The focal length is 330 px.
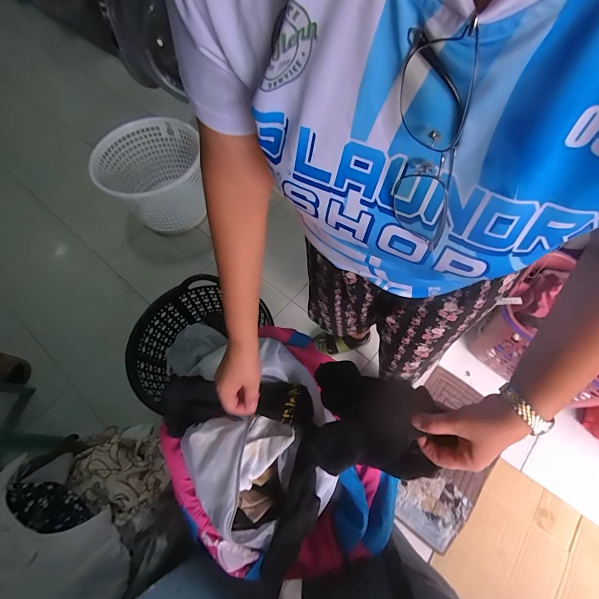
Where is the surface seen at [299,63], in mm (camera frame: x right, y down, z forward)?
(0, -153, 211)

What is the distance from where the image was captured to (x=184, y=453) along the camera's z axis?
1.905 ft

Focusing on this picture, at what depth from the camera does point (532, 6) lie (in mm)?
142

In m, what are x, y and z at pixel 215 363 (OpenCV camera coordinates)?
(-0.158, 0.120, 0.637)

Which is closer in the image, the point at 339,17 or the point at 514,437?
the point at 339,17

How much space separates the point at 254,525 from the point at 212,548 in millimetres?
124

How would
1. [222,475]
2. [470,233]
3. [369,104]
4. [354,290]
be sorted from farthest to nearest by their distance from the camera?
[354,290], [222,475], [470,233], [369,104]

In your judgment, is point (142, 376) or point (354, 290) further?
point (142, 376)

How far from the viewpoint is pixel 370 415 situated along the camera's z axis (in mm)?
498

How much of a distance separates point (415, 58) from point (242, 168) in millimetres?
231

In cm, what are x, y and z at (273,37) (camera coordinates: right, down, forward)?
(-1.6, -16.6, 20.7)

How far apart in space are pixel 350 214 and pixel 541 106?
0.140m

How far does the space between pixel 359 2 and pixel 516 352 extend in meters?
1.115

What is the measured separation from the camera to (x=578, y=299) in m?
0.352

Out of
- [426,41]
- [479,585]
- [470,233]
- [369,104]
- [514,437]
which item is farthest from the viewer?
[479,585]

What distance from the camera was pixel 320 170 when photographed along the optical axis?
0.854ft

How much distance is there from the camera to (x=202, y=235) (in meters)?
1.546

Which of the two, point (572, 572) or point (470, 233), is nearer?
point (470, 233)

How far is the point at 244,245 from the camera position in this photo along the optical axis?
16.91 inches

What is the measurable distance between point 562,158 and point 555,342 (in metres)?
0.256

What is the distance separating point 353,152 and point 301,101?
5.0cm

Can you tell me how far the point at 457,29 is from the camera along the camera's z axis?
0.160 metres

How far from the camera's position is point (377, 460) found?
45.7 centimetres
